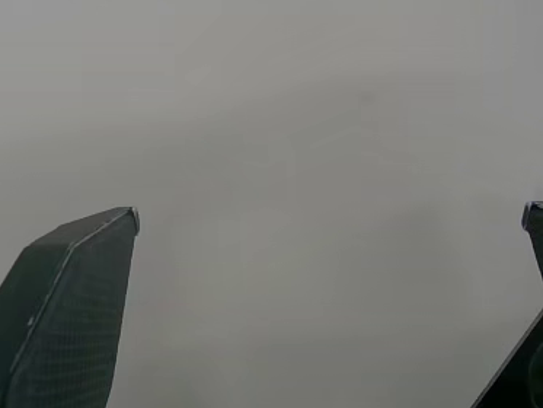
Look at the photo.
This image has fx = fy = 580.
* **the spot at (x=79, y=344) depth (centimeters):** 7.2
* **the spot at (x=105, y=399) depth (from camera) (centimeters):** 8.1
* **farther of the spot at (x=121, y=296) and the spot at (x=80, y=404):** spot at (x=121, y=296)
* **the spot at (x=88, y=353) depth from viewpoint (centimeters):** 7.5
* **the spot at (x=88, y=353) ↔ the spot at (x=105, y=399) distance (centimeters):** 1.0
